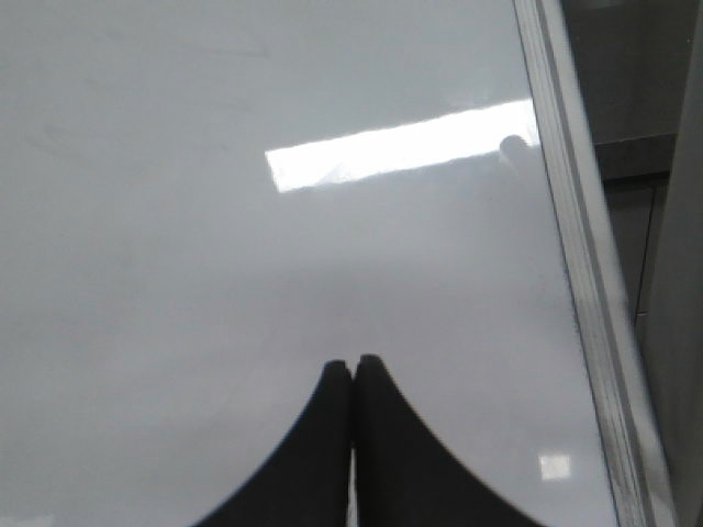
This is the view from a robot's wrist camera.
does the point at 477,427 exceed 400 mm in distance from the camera no
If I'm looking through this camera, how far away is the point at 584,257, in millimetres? 222 mm
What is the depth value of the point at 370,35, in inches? 10.3 in
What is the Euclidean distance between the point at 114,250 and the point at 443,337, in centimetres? 15.3 cm
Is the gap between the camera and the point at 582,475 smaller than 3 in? no
